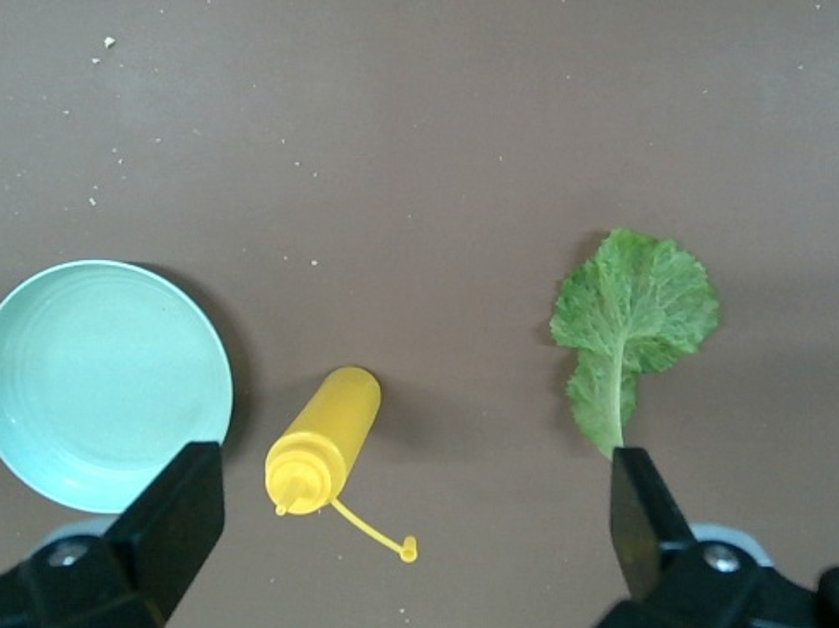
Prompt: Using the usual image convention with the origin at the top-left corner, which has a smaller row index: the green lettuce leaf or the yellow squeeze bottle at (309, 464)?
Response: the green lettuce leaf

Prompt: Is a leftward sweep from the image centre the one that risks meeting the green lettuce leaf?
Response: no

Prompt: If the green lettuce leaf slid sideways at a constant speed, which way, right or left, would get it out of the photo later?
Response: left

